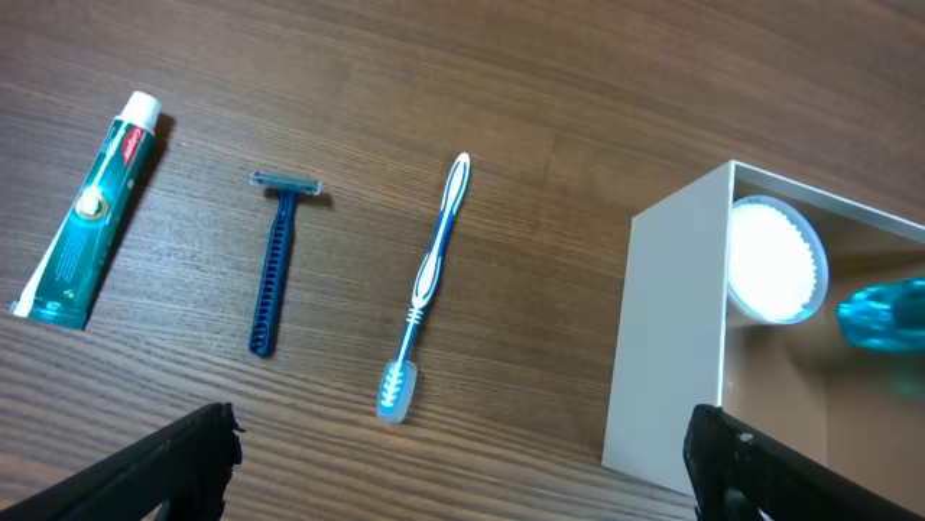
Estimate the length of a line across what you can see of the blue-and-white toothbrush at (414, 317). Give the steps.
Physical span ≈ 18.1 cm
Edges: (388, 421), (455, 159)
Span in the image = √((455 − 388)² + (421 − 159)²) = 270 px
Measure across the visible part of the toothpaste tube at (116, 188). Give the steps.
Physical span ≈ 13.5 cm
Edges: (45, 320), (158, 114)
Span in the image = √((158 − 45)² + (320 − 114)²) = 235 px
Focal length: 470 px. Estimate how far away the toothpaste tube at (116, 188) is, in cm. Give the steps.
Depth = focal length × physical span / span in the image = 470 × 13.5 / 235 = 27.0 cm
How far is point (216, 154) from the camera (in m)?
0.31
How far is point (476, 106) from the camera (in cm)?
35.8
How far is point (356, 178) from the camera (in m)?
0.32
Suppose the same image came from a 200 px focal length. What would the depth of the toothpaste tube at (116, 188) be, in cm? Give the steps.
Depth = focal length × physical span / span in the image = 200 × 13.5 / 235 = 11.5 cm
